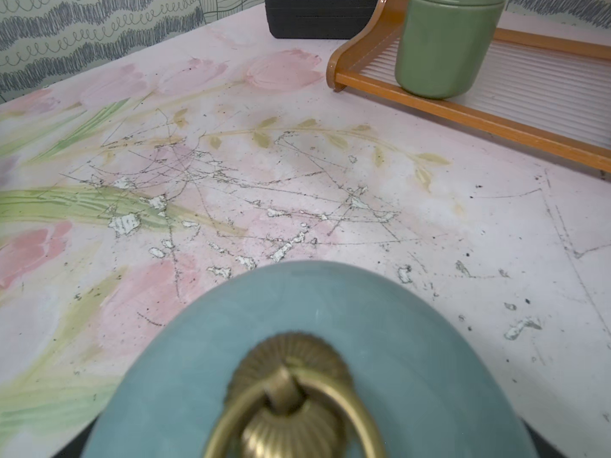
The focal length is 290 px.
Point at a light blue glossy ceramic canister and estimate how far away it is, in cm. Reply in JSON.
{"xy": [408, 386], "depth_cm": 5.2}
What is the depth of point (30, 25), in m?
0.42
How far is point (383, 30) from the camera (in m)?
0.36
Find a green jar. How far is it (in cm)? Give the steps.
Pixel: (456, 4)
Opposite edges: (405, 19), (491, 39)
Span in pixels = sqrt((491 - 405)^2 + (39 - 19)^2) = 88 px
True span: about 7.0 cm
Depth = focal length * true span / span in pixels = 290 * 7.0 / 88 = 23.1 cm
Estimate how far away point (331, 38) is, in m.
0.43
